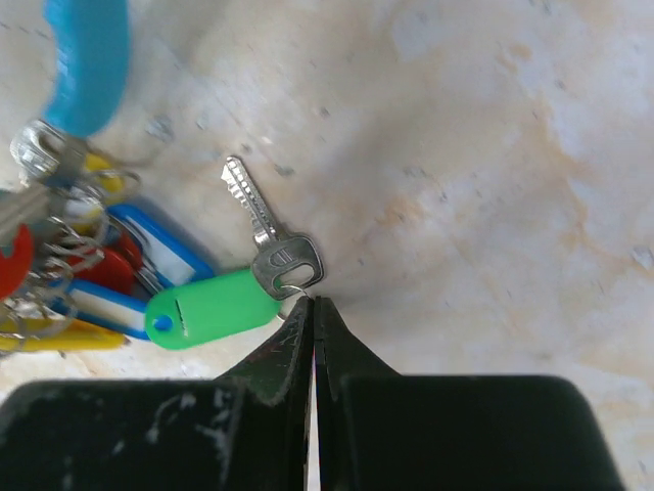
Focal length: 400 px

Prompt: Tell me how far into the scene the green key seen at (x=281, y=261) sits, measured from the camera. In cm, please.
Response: 14.2

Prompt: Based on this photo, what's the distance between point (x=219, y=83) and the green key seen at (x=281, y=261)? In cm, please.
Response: 6.1

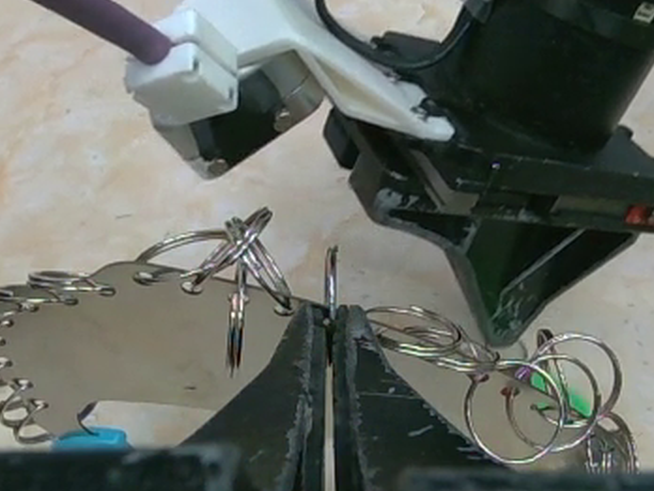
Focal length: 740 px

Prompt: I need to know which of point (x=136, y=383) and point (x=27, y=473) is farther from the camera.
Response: point (x=136, y=383)

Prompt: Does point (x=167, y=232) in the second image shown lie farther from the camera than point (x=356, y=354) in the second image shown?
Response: Yes

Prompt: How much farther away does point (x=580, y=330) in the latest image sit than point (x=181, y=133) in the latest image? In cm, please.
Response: 12.4

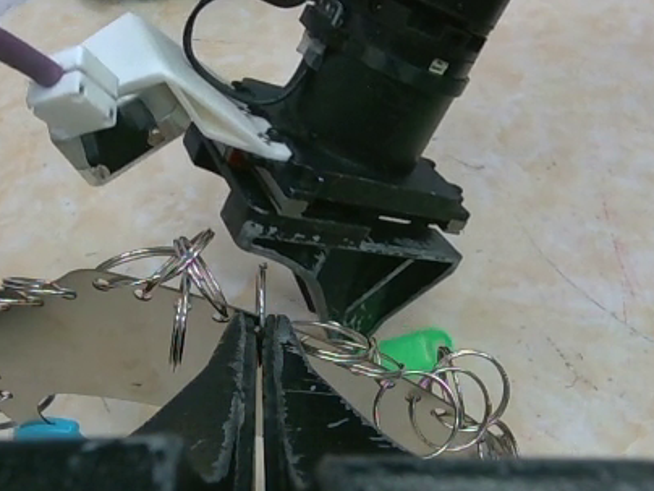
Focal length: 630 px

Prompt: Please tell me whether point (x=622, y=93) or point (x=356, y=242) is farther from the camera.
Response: point (x=622, y=93)

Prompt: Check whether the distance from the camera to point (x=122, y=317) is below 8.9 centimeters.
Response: No

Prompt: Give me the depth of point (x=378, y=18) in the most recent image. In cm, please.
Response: 20.5

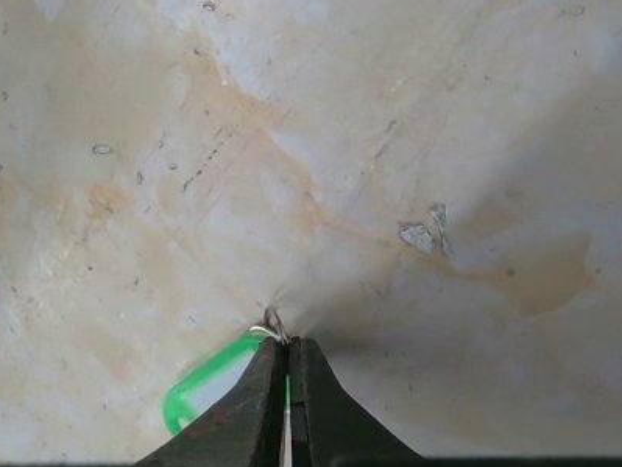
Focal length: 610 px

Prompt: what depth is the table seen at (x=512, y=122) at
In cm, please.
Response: 11.7

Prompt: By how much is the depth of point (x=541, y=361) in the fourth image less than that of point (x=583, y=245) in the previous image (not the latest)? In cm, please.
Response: 22.8

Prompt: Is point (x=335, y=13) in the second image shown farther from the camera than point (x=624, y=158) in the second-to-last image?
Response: Yes

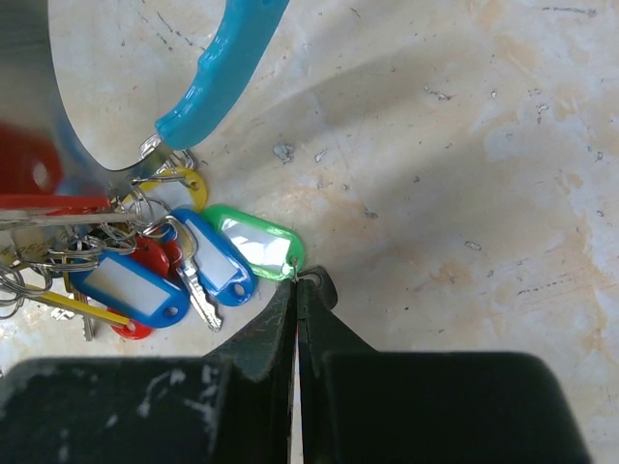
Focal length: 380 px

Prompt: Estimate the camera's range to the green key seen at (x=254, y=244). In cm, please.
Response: 15.8

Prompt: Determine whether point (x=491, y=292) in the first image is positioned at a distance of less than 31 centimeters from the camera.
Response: Yes

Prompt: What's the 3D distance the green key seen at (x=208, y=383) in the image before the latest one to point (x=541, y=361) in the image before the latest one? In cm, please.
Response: 8.8

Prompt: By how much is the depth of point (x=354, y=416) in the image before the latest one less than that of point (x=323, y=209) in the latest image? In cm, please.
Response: 6.4

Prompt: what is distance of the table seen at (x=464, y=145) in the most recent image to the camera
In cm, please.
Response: 14.9

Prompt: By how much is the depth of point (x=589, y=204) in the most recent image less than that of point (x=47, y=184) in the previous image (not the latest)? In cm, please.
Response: 2.7

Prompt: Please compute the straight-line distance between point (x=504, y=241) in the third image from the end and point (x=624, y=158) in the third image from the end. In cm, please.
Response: 10.7

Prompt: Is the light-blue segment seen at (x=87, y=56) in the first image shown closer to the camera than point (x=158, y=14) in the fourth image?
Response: Yes

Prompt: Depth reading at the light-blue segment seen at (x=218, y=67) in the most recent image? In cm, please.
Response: 11.6

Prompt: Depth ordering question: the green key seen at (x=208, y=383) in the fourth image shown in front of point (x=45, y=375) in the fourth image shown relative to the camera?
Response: Yes

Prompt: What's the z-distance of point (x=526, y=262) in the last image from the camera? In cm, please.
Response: 15.0

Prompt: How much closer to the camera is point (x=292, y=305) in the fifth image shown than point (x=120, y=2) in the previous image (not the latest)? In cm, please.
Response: 3.3

